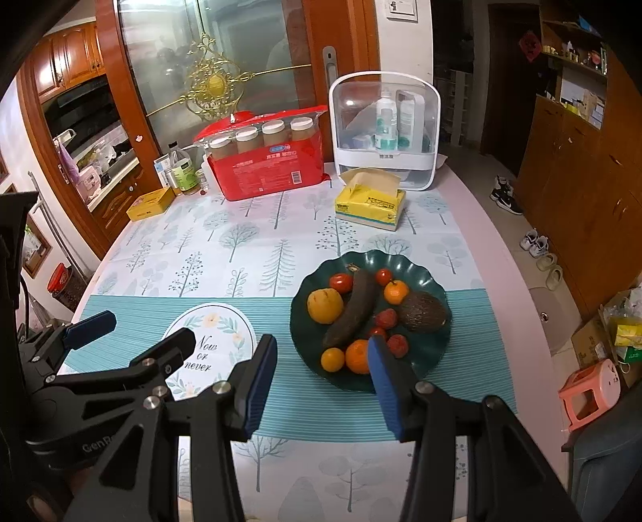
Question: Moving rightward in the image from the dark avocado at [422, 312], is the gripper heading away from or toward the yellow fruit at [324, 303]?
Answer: Away from.

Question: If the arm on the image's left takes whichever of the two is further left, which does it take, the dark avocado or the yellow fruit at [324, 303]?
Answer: The yellow fruit.

